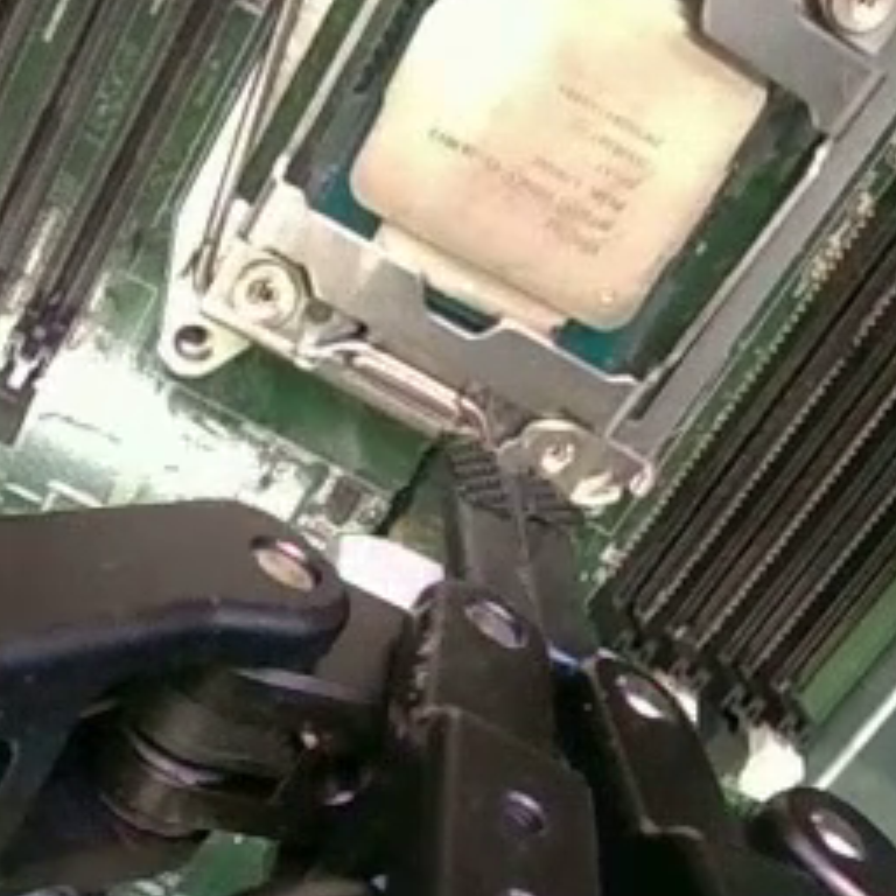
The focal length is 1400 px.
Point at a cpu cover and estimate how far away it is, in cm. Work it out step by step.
Position in the image: (299, 225)
Edges: (291, 7), (815, 234)
Size in pixels = sqrt((815 - 291)^2 + (234 - 7)^2) = 571 px
Physical size ≈ 7.6 cm
Distance = focal length * physical size / size in pixels = 1400 * 7.6 / 571 = 18.6 cm
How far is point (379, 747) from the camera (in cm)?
11.5
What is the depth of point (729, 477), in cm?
20.4
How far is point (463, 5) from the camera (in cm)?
16.7
